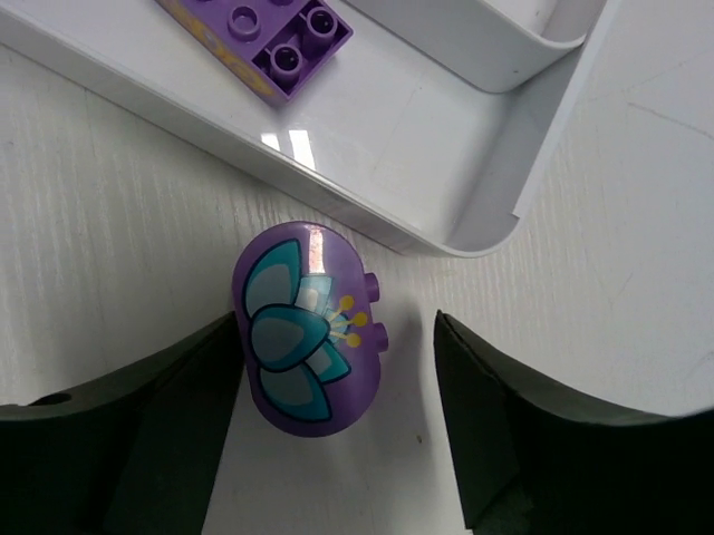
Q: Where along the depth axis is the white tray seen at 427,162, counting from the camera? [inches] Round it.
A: ~6 inches
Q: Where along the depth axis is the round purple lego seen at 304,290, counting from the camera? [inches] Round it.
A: ~5 inches
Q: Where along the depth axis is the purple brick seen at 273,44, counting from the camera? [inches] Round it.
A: ~5 inches
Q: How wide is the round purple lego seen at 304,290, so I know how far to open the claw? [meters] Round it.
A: ~0.04 meters
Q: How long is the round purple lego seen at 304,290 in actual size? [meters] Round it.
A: ~0.06 meters
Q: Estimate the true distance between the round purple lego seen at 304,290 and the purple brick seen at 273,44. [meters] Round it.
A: ~0.08 meters
